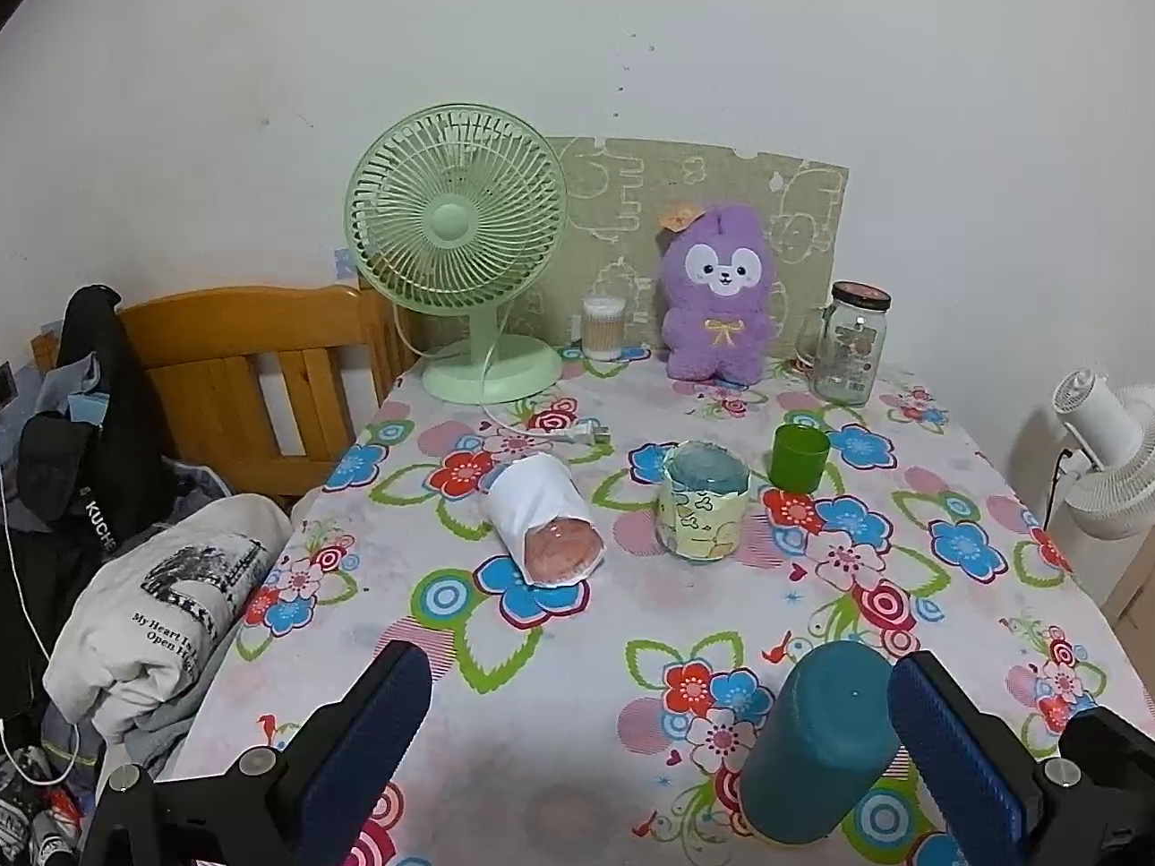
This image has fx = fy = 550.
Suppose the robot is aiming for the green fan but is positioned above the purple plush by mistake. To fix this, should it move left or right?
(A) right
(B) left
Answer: (B)
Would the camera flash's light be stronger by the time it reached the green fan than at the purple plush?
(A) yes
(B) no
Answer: (A)
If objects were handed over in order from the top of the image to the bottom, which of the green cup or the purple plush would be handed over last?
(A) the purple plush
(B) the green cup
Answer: (B)
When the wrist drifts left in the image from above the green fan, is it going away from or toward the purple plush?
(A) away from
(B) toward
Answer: (A)
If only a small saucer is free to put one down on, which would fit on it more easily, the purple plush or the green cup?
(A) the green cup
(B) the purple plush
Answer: (A)
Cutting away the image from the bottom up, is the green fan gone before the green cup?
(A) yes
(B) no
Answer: (B)
